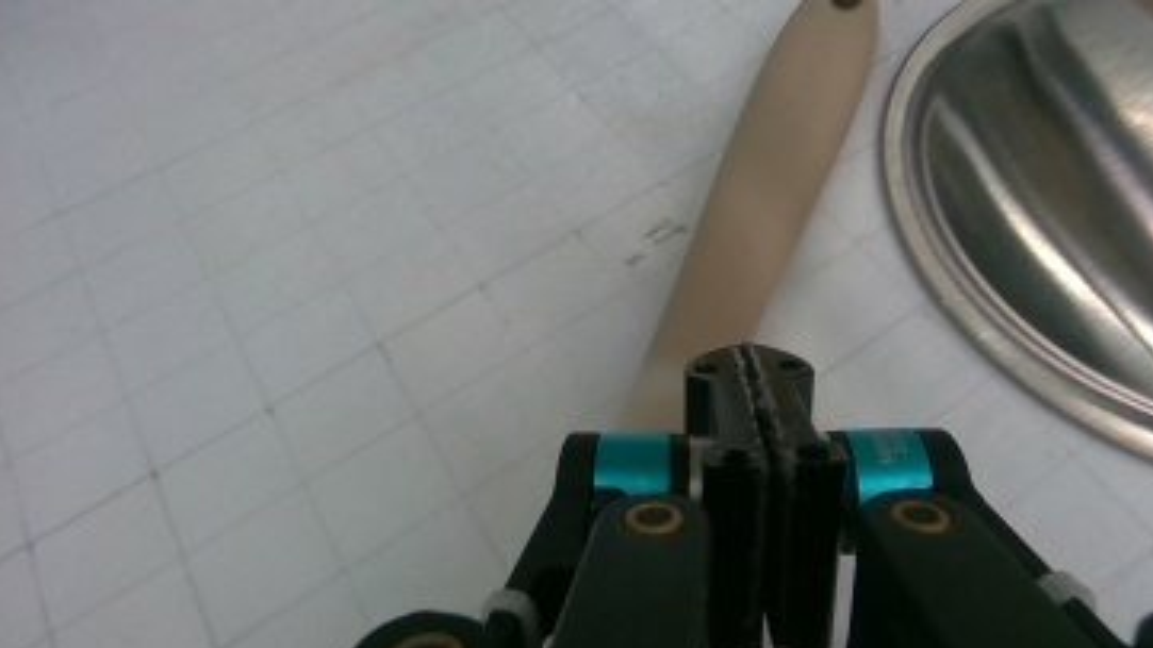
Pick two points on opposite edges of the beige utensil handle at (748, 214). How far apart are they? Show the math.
True span ≈ 1.8 cm
Edges: (711, 198), (797, 235)
Apparent span = √((797 − 711)² + (235 − 198)²) = 94 px
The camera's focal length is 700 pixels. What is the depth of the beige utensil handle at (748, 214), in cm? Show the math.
Distance = focal length × true span / apparent span = 700 × 1.8 / 94 = 13.4 cm
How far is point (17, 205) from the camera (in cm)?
16.6
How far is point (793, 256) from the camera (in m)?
0.148
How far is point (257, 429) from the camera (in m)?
0.136
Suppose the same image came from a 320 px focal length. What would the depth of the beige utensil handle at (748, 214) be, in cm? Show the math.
Distance = focal length × true span / apparent span = 320 × 1.8 / 94 = 6.1 cm
